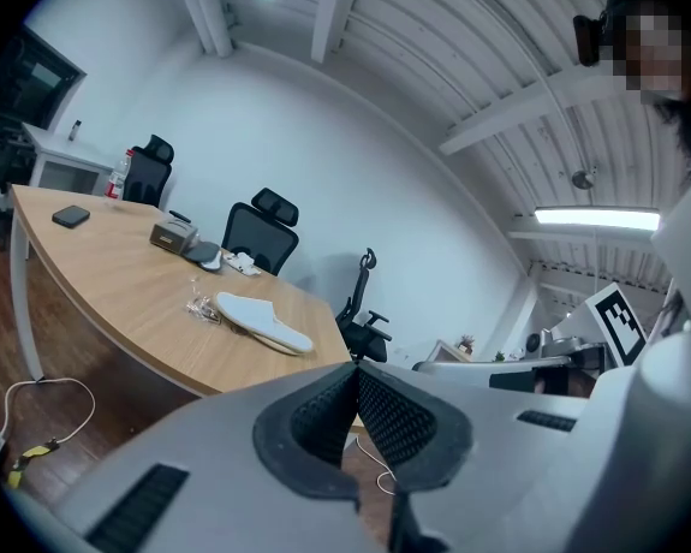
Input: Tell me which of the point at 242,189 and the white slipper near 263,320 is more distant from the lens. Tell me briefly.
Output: Looks like the point at 242,189.
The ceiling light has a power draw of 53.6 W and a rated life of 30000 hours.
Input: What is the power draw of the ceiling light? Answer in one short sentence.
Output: The ceiling light has a power draw of 53.6 W.
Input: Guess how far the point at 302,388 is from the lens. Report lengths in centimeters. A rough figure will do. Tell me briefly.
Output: It's 7 cm away.
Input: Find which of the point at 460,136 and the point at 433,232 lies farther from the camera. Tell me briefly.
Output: The point at 433,232.
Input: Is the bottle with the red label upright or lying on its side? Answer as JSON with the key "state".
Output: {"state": "upright"}
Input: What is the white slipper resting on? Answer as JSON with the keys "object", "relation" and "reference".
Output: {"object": "white slipper", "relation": "on", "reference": "wooden table"}
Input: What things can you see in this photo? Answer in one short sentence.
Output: I can see a wooden table with a white slipper, a phone-like black object, a small box and a bottle, along with black office chairs and a ceiling light.
